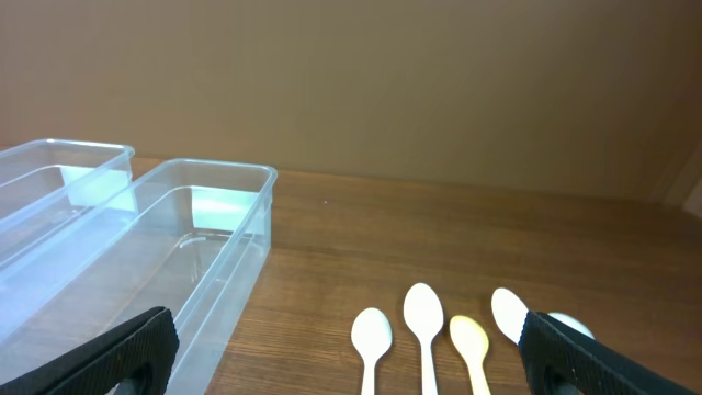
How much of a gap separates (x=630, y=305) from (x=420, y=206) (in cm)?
27.3

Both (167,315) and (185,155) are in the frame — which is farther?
(185,155)

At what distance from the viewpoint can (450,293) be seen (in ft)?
1.237

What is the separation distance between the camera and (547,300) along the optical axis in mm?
377

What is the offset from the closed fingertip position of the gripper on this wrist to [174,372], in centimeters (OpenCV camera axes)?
(-9.9, 6.6, 10.8)

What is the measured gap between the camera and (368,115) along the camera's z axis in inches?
22.94

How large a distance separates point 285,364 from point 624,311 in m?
0.350

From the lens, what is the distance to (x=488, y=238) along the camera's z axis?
47.7cm

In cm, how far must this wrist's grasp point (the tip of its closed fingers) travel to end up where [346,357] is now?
22.8

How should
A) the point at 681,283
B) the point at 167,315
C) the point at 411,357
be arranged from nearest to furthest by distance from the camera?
the point at 167,315, the point at 411,357, the point at 681,283

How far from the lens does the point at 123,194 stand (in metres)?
0.338

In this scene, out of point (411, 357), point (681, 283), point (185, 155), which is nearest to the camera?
point (411, 357)

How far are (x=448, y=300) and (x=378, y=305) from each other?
0.074 m

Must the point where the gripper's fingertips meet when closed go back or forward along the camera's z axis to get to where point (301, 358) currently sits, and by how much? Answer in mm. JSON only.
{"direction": "forward", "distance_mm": 200}

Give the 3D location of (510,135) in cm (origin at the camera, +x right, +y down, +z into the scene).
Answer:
(26.6, -9.9, 58.0)

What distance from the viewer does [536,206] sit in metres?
0.571

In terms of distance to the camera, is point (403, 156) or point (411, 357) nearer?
point (411, 357)

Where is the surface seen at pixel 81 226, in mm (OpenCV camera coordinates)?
(-227, 26, 301)

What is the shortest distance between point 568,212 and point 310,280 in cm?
43.6

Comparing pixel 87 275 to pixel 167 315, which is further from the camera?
pixel 87 275

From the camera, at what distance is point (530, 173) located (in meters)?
0.609

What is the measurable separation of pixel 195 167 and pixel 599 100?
1.924 ft

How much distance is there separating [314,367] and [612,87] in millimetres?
576

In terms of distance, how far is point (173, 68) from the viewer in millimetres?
571

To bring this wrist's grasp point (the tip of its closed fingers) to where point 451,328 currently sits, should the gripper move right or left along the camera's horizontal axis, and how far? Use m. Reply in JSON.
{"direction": "right", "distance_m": 0.095}

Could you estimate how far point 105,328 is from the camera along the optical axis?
308 mm

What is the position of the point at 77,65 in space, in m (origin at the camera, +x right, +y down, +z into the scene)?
(-0.446, -0.216, 0.581)
